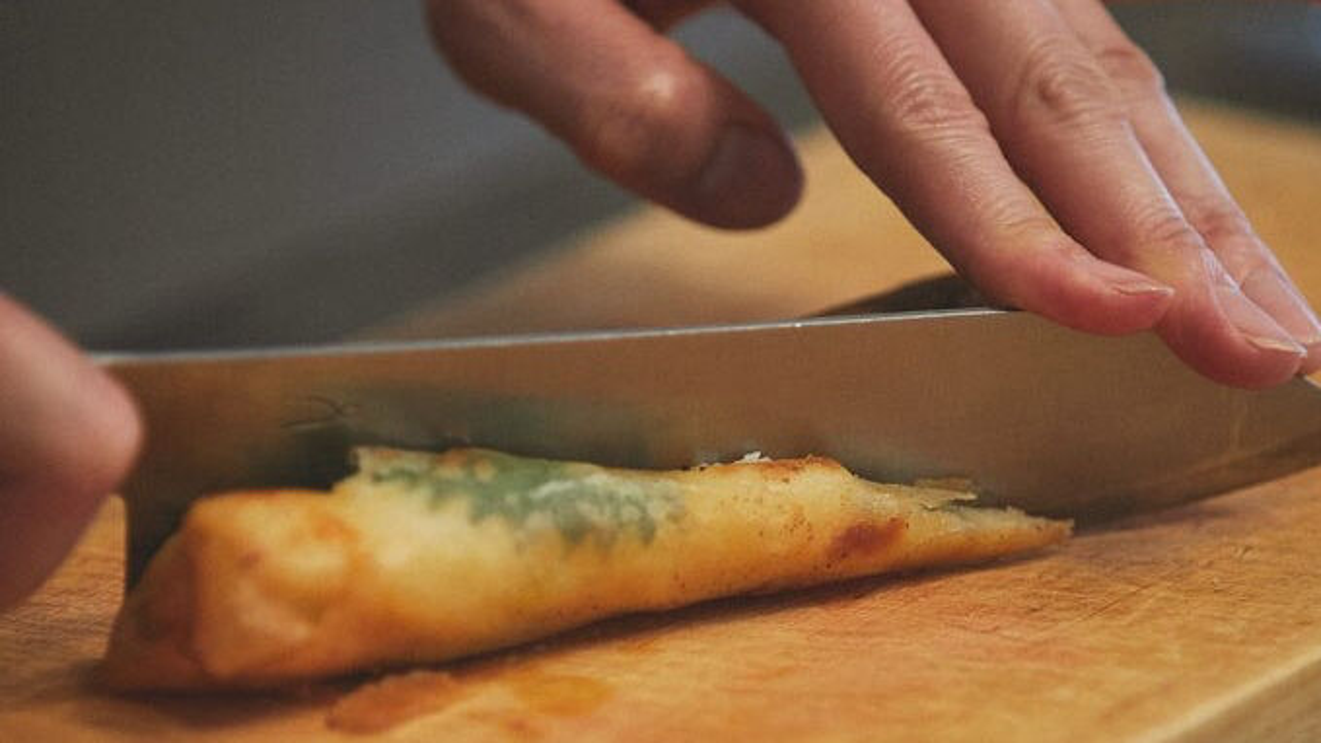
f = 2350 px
distance point x=1078, y=286 and the golden brown crust at x=508, y=559
In centimeters, please. A rough figure will do.
=> 11 cm
Determine whether the golden brown crust is positioned at a distance of less than 70 cm from the camera. (yes/no)
=> yes
Would you say point x=606, y=491 or point x=1244, y=436 is farther from the camera?
=> point x=1244, y=436
depth of point x=1078, y=286
In centimeters, please. A rough figure will do.
=> 41 cm
Distance of point x=487, y=360 from the lens (centimeters)? A rough figure will do.
=> 38 cm
